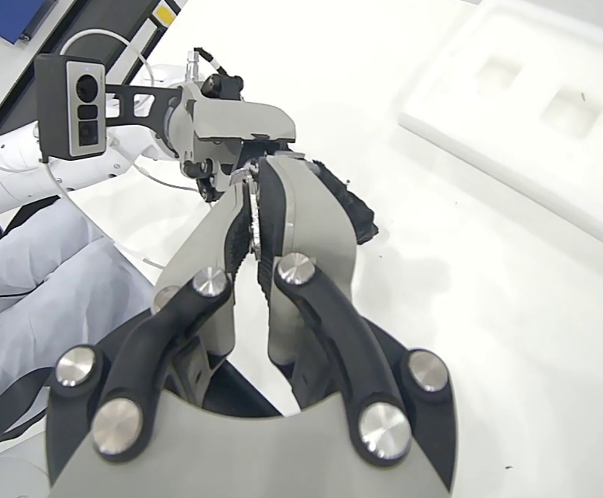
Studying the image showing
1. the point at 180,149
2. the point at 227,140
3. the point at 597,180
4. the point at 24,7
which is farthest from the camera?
the point at 24,7

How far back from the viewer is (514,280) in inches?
17.01

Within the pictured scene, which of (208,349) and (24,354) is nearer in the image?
(208,349)

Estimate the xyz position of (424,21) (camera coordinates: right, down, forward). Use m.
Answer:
(0.184, -0.335, 0.487)

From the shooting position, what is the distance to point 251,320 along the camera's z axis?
50.7 cm

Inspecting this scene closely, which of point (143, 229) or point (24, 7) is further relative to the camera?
point (24, 7)

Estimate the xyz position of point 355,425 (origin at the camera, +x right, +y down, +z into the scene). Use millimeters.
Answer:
(8, 29, 64)

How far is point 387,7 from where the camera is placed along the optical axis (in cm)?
50.3

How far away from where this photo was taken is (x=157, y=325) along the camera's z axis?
0.07 metres

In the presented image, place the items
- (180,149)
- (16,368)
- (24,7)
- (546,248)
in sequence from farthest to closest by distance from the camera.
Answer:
1. (24,7)
2. (16,368)
3. (546,248)
4. (180,149)

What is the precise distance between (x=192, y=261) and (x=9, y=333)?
0.81 metres

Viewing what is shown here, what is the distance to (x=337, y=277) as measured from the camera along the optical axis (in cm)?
10.3

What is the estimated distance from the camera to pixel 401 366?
3.05 inches

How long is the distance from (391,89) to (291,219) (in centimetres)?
47.0

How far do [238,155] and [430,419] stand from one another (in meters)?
0.17

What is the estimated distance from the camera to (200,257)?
96 millimetres

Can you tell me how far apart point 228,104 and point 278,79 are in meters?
0.39

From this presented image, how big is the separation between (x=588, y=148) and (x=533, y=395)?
0.903 ft

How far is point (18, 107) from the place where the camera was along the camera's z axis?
1.03m

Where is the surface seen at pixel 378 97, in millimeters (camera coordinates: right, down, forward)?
(110, -217, 495)

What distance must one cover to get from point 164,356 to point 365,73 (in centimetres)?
53.1

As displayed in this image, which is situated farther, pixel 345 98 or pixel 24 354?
pixel 24 354

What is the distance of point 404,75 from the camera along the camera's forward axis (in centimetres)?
48.8
